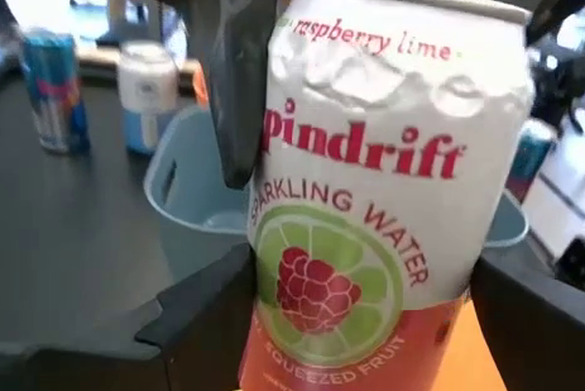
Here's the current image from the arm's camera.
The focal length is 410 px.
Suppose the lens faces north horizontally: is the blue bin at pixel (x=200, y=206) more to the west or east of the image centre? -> west
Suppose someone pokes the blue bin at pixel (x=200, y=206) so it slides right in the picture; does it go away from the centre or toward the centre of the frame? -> toward the centre
